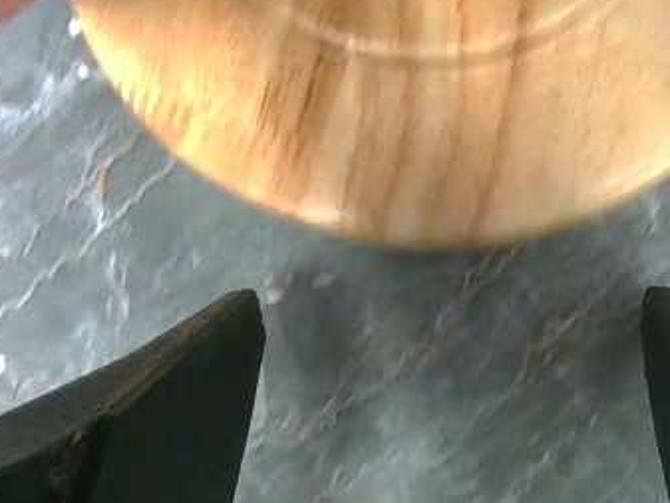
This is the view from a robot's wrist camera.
The spot at (412,2) is how far from the camera? 5.2 in, roughly.
The spot at (340,219) is how far from the camera? 5.5 in, roughly.
The spot at (346,440) is how far from the camera? 6.2 in, roughly.
The spot at (152,346) is how far from the camera? 4.7 in, roughly.
The spot at (653,454) is how far from the camera? 5.7 in, roughly.
